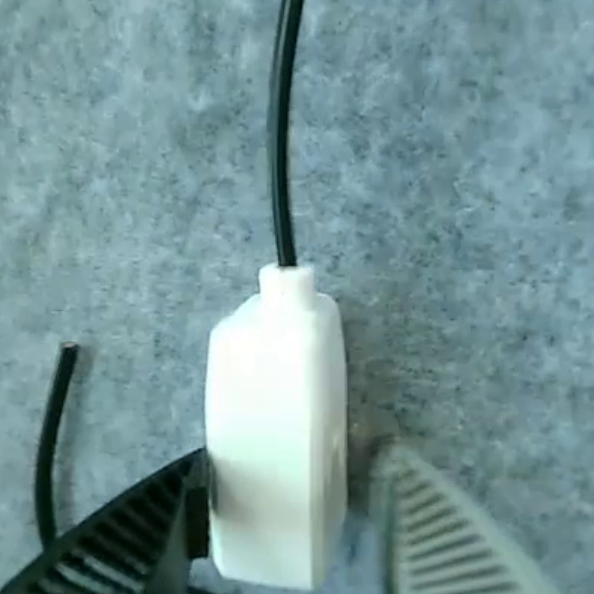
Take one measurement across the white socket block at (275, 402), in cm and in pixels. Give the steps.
Actual size ≈ 5.7 cm
Edges: (275, 265), (275, 587)
Apparent size = 587 - 265 = 322 px
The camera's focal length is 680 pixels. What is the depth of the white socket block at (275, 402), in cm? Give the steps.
Distance from the camera = focal length × actual size / apparent size = 680 × 5.7 / 322 = 12.0 cm
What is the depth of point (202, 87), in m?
0.148
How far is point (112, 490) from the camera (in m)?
0.186
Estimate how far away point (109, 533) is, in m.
0.100
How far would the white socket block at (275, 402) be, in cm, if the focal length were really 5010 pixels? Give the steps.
Distance from the camera = focal length × actual size / apparent size = 5010 × 5.7 / 322 = 88.7 cm
